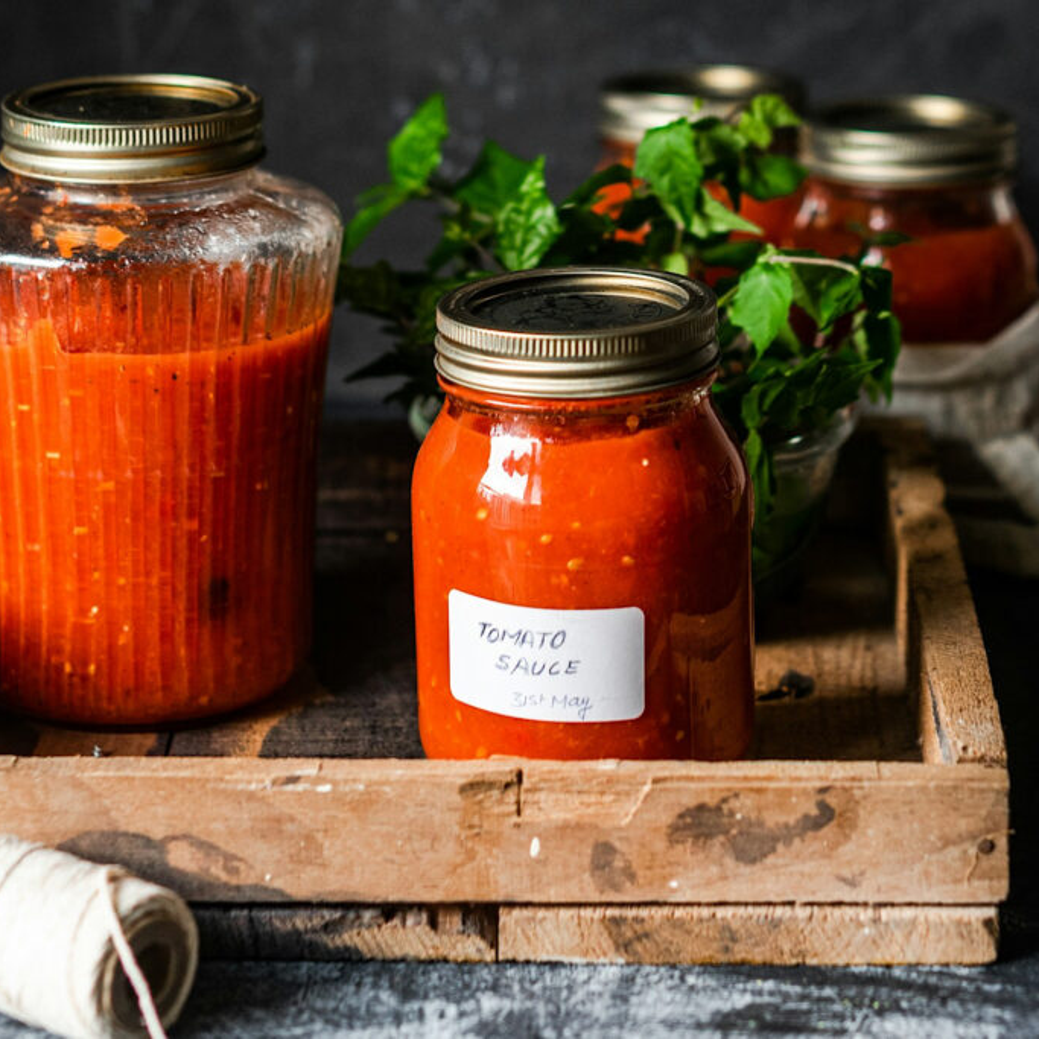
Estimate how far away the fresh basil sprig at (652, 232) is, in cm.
93.7
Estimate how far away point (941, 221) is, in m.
1.067
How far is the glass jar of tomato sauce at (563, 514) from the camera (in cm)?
83.3
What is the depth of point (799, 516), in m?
0.963
